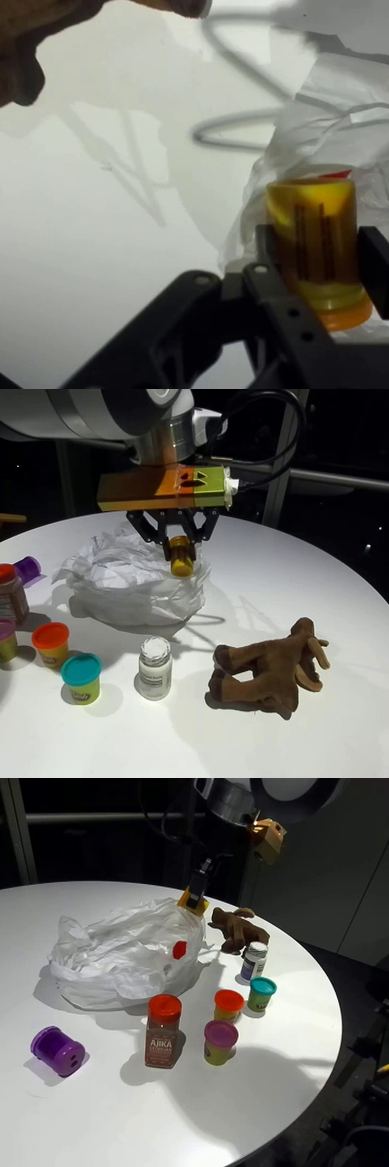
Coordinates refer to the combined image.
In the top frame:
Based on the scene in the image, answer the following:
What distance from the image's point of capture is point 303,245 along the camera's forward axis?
15.0 centimetres

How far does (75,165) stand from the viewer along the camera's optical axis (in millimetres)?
361

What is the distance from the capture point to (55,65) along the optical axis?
0.31m

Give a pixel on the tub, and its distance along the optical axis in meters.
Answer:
(314,232), 0.149 meters

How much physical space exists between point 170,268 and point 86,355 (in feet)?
0.72

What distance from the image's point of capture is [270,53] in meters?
0.26

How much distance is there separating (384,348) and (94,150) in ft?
0.97

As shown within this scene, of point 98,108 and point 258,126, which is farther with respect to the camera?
point 98,108

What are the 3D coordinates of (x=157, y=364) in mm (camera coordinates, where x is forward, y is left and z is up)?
(89, 8, -38)

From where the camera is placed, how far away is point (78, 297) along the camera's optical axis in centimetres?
46.9

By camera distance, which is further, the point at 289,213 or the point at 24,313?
the point at 24,313

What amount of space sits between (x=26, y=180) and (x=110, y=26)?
0.568 ft

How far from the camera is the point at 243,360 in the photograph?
1.534 feet

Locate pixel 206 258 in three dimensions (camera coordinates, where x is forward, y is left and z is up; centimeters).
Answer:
(38.4, -1.2, -6.2)

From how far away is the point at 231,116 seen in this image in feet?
0.97

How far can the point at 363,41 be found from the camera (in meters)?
0.24

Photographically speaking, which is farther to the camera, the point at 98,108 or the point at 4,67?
the point at 98,108

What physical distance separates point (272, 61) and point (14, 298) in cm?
41.1
